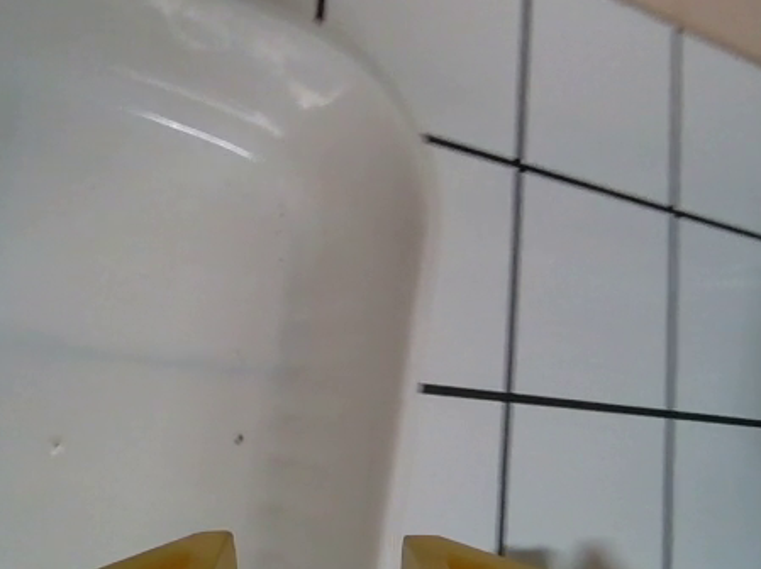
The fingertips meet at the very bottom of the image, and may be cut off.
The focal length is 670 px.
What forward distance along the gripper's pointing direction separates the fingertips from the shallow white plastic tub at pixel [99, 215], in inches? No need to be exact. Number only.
5
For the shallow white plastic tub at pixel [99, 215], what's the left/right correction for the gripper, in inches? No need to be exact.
left: 3
